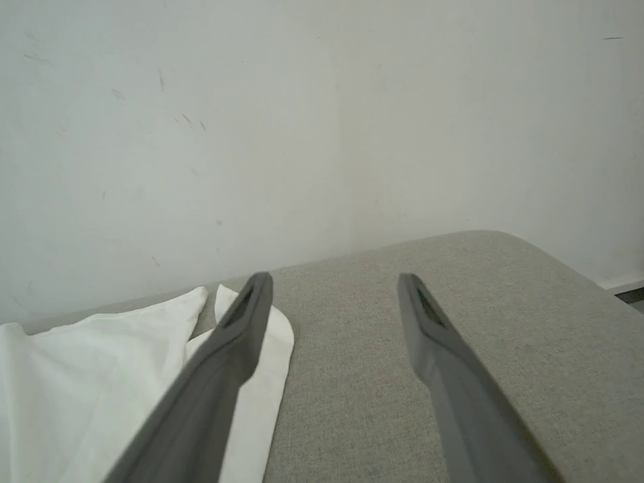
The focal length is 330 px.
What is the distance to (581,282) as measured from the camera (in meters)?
0.345

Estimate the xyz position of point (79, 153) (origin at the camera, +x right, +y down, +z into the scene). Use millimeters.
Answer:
(-344, -125, 475)

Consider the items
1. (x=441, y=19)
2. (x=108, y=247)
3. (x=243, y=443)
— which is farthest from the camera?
(x=108, y=247)

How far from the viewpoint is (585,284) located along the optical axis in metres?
0.343

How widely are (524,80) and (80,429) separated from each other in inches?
26.61

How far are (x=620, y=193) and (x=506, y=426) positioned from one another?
30.72 inches

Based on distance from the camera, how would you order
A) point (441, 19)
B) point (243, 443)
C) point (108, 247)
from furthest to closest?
point (108, 247) > point (441, 19) > point (243, 443)

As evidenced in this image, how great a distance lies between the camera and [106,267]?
0.564 meters

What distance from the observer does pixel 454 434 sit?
0.062 m

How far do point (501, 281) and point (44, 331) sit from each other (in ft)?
1.779

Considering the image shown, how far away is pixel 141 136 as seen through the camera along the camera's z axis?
18.64 inches

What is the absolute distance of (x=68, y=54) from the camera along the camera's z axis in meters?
0.419

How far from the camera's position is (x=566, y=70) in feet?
1.597

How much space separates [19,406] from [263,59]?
1.501 feet

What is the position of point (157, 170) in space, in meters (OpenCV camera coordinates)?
(-0.242, -0.105, 0.497)

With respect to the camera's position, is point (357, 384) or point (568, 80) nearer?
point (357, 384)

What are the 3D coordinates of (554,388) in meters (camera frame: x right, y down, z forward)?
(0.170, 0.108, 0.232)

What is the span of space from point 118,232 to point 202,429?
0.560m

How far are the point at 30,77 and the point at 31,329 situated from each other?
326 millimetres

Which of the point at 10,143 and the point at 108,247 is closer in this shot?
the point at 10,143

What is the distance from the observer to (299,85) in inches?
18.20

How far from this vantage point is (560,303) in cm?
31.4

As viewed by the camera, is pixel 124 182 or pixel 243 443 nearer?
pixel 243 443
